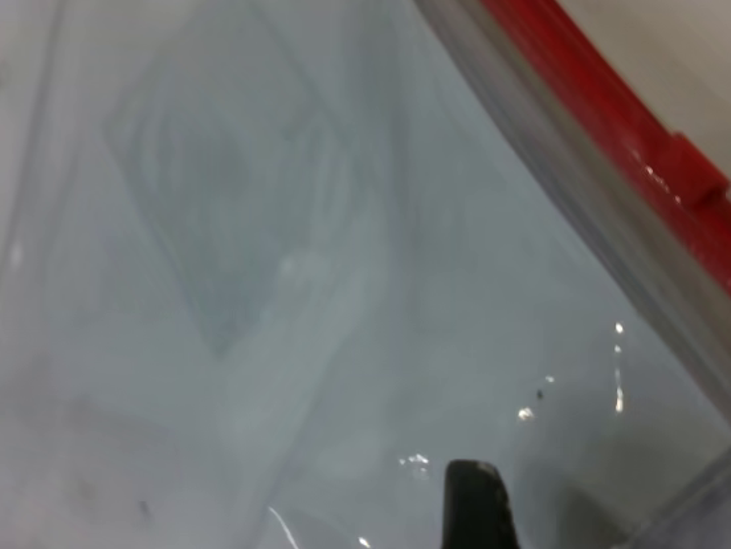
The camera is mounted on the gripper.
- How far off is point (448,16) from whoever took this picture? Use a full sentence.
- Seen from the camera, point (448,16) lies at a depth of 7.7 inches.
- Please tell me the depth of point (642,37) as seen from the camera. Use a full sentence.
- The depth of point (642,37) is 6.7 inches.
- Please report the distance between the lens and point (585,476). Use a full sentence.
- Point (585,476) has a depth from the camera of 6.3 inches.
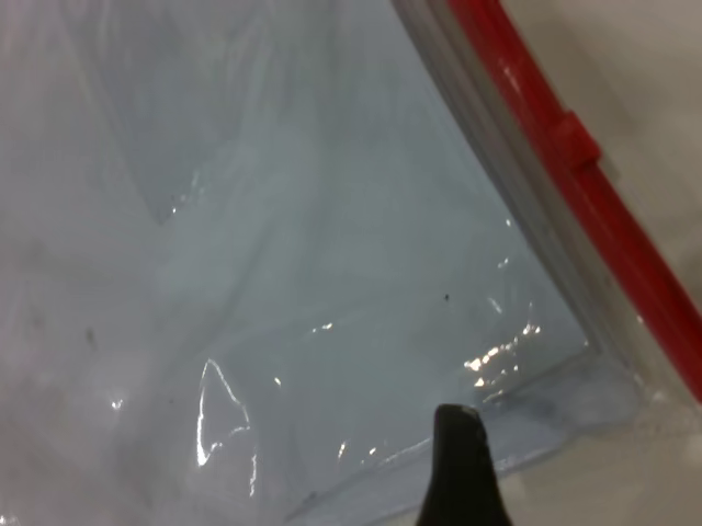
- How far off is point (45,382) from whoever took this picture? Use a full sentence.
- Seen from the camera, point (45,382) lies at a depth of 9.1 inches.
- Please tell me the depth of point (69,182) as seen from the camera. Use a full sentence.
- The depth of point (69,182) is 9.2 inches.
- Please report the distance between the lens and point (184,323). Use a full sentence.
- Point (184,323) has a depth from the camera of 8.3 inches.
